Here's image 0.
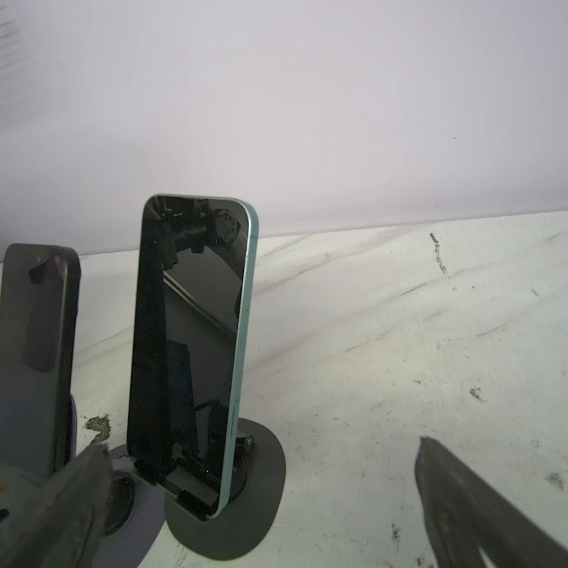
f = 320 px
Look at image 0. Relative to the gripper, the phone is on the left.
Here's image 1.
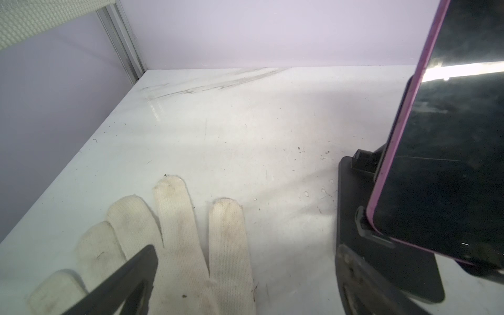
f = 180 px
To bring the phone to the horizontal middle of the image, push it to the left.
